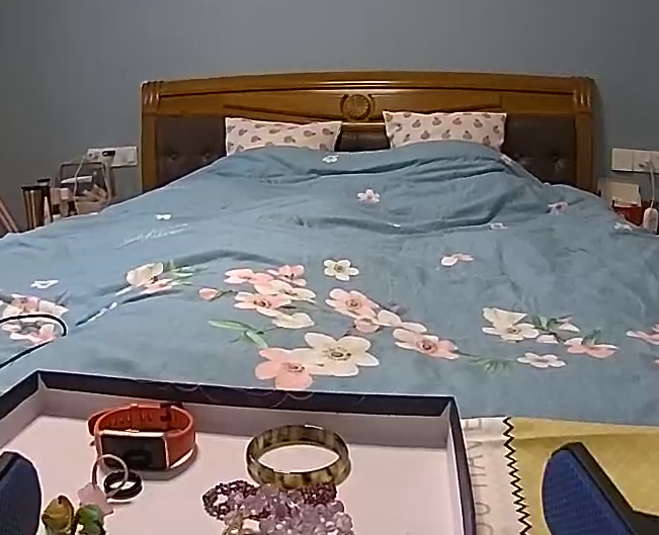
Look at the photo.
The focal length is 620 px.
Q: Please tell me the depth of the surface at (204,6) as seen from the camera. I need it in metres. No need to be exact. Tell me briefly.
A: Roughly 2.4 metres.
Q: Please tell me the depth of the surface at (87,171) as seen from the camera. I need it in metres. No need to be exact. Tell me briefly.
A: Roughly 2.6 metres.
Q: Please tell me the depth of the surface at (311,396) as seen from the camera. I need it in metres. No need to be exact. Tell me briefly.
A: Roughly 0.4 metres.
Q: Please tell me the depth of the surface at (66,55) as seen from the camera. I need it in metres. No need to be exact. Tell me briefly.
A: Roughly 2.5 metres.
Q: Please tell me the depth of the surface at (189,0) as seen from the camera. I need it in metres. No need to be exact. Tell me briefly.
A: Roughly 2.4 metres.
